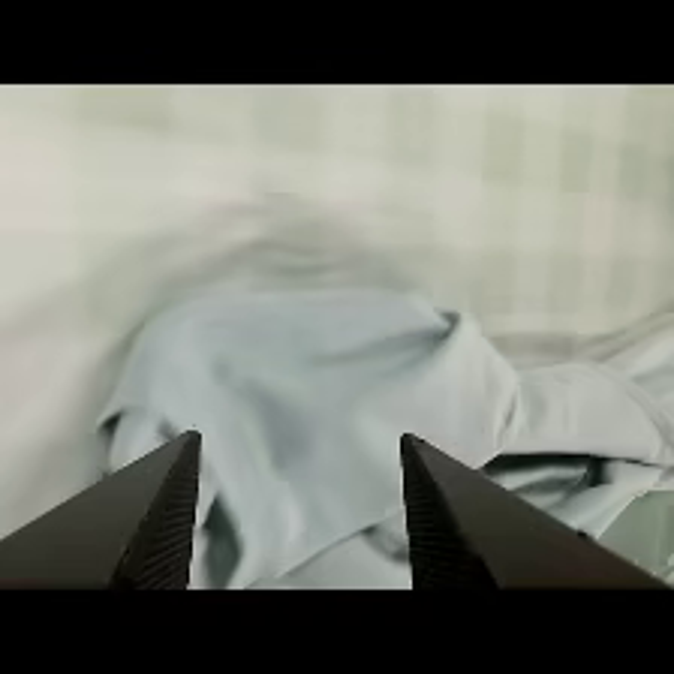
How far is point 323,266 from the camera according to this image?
345mm

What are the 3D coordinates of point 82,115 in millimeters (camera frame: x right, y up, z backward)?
(-84, 85, -262)

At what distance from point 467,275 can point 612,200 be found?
0.514 feet

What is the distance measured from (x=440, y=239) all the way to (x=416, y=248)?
1.9 centimetres

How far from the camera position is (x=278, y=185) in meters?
0.320

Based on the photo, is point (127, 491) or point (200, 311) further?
point (200, 311)

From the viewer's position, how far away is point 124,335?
0.941 feet

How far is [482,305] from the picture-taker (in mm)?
428

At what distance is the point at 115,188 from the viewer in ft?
0.900

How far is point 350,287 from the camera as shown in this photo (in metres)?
0.358

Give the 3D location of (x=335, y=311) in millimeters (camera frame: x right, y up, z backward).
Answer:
(10, 18, -350)

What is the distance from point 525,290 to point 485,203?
69 mm

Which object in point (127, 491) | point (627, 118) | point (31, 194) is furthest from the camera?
point (627, 118)

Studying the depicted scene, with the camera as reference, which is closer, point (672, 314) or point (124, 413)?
point (124, 413)

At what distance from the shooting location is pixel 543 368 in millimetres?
476

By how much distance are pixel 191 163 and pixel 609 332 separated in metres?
0.357

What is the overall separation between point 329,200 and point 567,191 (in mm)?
200

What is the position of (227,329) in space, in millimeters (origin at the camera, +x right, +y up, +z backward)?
(-38, 8, -315)

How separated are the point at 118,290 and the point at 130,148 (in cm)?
5.4

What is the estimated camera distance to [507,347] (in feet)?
1.473

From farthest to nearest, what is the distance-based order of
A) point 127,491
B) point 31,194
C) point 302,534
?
1. point 302,534
2. point 31,194
3. point 127,491

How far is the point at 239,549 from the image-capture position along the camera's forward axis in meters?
0.336

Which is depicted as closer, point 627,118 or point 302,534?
point 302,534
